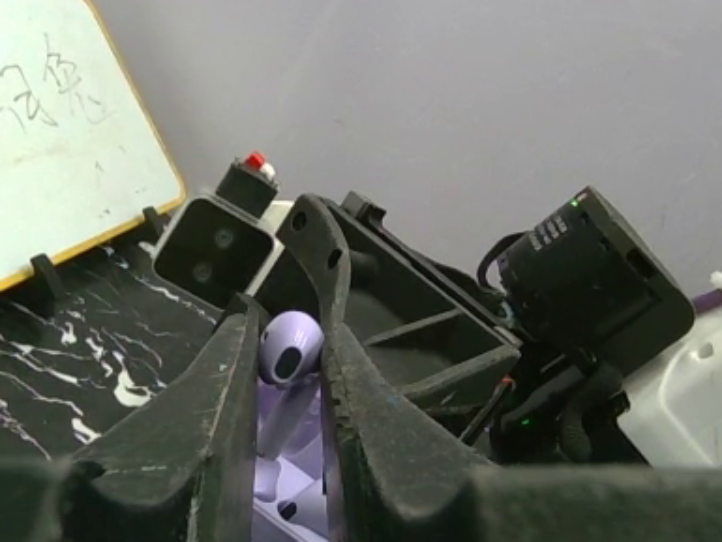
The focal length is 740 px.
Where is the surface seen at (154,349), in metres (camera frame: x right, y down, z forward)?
(-0.144, 0.055, 0.506)

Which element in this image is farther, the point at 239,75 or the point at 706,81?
the point at 239,75

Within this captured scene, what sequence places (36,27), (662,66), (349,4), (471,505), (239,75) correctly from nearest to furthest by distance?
(471,505) < (36,27) < (662,66) < (349,4) < (239,75)

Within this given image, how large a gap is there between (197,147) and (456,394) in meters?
0.555

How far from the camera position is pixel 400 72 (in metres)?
0.642

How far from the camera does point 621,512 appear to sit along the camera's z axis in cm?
3.4

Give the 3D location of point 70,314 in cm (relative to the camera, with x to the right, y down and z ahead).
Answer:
(-19.8, 2.9, 48.8)

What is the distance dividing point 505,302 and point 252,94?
43.6 cm

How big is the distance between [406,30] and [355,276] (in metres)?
0.434

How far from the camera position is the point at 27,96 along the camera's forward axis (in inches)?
20.25

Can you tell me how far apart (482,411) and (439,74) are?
0.447m

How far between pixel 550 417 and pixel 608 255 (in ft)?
0.257

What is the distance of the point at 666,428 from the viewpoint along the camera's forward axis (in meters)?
0.321

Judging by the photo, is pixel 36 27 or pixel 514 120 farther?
pixel 514 120

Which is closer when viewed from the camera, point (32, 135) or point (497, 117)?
point (32, 135)

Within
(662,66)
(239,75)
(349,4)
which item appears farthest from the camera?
(239,75)

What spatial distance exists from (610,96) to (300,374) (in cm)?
53.7

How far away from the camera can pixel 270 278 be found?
295mm

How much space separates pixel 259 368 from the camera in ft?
0.434

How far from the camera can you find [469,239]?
2.184ft

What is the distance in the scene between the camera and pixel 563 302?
31.1 centimetres

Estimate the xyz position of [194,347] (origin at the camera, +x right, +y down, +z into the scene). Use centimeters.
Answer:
(-12.3, 5.6, 53.4)

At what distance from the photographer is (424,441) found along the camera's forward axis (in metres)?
0.090
